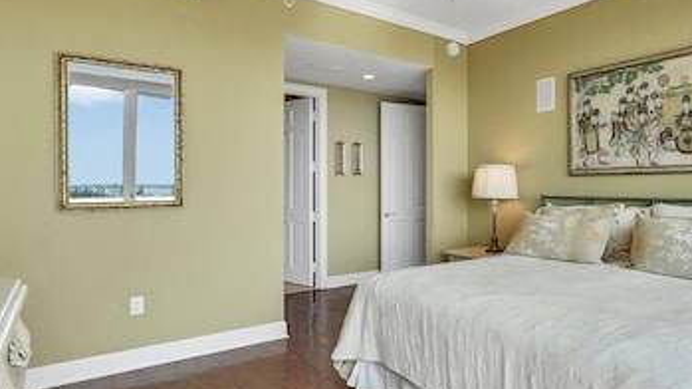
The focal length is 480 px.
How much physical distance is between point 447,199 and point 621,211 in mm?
2000

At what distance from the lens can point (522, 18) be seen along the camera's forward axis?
422 centimetres

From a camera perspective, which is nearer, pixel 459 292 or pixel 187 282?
pixel 459 292

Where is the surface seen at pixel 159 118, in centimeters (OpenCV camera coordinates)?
(-119, -52, 353)

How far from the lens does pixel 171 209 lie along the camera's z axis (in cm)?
361

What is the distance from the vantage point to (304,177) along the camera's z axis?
5.79 metres

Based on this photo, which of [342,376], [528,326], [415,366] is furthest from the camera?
[342,376]

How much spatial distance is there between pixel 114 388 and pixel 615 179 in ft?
12.0

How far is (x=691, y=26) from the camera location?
2.89 m

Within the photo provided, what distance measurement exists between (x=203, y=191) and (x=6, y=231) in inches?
41.8

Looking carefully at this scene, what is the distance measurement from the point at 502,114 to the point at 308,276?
2.92m

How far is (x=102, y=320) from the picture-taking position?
3.42 meters

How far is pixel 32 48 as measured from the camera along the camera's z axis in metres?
3.22

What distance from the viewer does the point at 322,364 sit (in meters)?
3.37

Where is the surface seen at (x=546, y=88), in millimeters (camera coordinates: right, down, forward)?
(1813, -954, 4029)

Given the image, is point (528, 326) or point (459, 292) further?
point (459, 292)

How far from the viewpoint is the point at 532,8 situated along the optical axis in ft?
13.4

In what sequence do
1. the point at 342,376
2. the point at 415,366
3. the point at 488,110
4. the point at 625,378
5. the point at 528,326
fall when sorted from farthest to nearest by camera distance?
the point at 488,110, the point at 342,376, the point at 415,366, the point at 528,326, the point at 625,378

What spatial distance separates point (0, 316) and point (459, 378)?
5.10 feet

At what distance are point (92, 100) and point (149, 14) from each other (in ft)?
2.23

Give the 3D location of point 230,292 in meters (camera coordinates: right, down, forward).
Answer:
(-0.79, 0.72, 3.80)

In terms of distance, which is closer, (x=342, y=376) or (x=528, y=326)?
(x=528, y=326)

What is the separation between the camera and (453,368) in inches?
81.6
